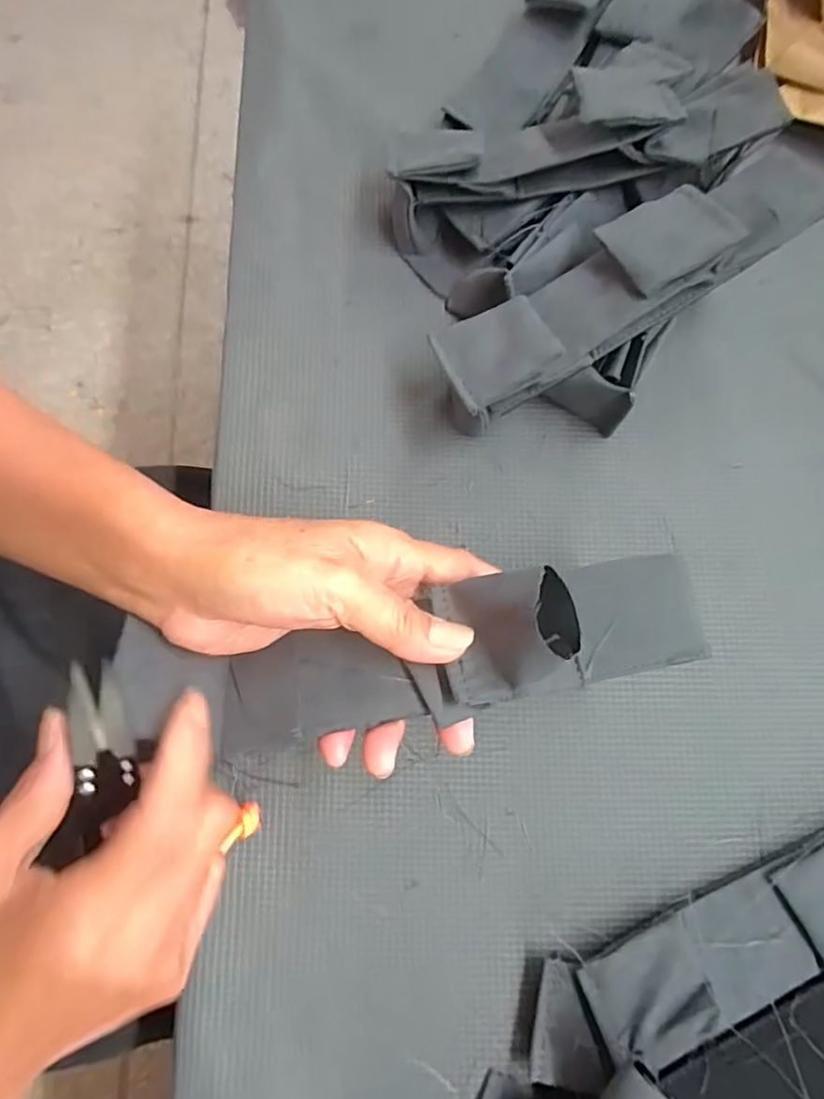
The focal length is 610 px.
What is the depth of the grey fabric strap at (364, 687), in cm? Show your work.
Endpoints: (112, 695), (698, 616)
Physical size: about 21.5 cm
Size in the image = sqrt((698 - 112)^2 + (695 - 616)^2) = 591 px
Depth = focal length * physical size / size in the image = 610 * 21.5 / 591 = 22.2 cm
